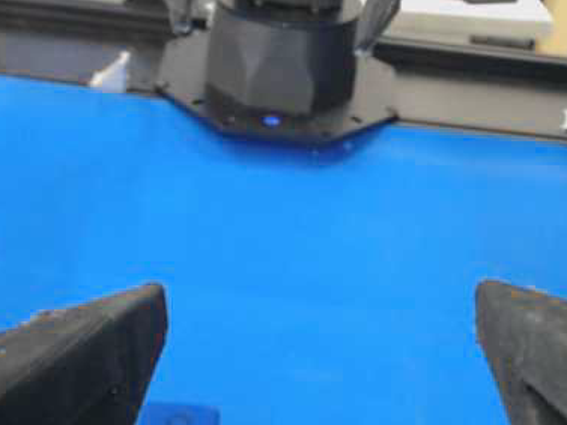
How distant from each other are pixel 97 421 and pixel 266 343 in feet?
1.489

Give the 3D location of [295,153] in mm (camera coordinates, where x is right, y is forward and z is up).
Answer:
(9, 750, 45)

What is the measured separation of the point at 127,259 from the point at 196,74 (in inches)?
8.94

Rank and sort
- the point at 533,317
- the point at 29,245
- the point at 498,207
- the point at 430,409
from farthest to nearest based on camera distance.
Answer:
the point at 498,207 → the point at 29,245 → the point at 430,409 → the point at 533,317

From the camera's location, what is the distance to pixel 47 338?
0.385 feet

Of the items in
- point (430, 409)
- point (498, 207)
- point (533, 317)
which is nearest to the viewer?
point (533, 317)

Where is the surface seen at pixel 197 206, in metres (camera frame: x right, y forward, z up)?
(-0.060, 0.686, 0.004)

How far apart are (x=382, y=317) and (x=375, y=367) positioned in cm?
4.5

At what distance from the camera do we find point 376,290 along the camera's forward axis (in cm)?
63.6

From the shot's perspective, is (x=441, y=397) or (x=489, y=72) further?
(x=489, y=72)

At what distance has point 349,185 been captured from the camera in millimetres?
725

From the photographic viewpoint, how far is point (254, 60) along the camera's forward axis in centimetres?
75.7

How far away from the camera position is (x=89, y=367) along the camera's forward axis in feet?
0.398

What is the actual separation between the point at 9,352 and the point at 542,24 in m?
1.126

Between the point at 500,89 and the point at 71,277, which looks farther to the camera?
the point at 500,89

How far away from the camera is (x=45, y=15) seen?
0.905m

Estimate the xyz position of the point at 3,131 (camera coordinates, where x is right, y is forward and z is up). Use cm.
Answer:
(-20.4, 72.8, 5.9)

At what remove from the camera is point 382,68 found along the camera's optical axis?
85.3 cm

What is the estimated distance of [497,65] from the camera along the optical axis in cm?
90.8

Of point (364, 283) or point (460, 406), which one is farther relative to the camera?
point (364, 283)

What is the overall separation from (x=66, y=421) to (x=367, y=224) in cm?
58.3

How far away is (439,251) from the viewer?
674 mm
